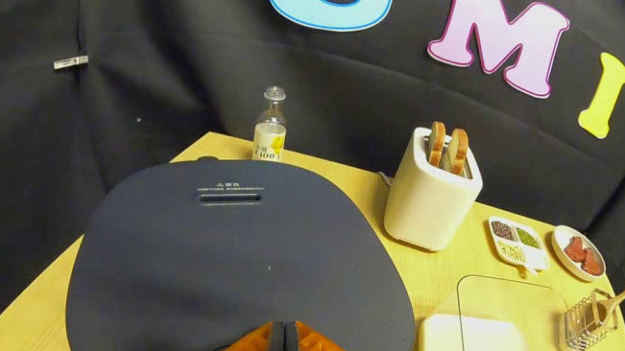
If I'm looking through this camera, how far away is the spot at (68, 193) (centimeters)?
Around 67.1 centimeters
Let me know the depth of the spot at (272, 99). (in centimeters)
Around 53.5 centimeters
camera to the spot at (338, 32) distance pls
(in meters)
Around 0.605 meters
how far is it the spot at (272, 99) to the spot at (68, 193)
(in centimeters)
Around 66.7 centimeters
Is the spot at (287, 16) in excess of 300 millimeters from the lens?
Yes
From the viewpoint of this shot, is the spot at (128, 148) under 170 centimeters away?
Yes
